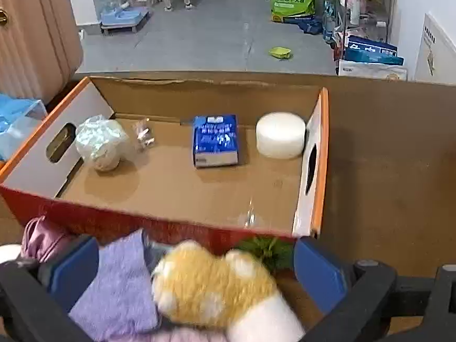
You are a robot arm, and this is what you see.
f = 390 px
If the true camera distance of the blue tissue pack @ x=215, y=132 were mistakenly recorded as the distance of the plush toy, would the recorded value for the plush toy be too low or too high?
Too high
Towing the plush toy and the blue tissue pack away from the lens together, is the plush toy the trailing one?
Yes
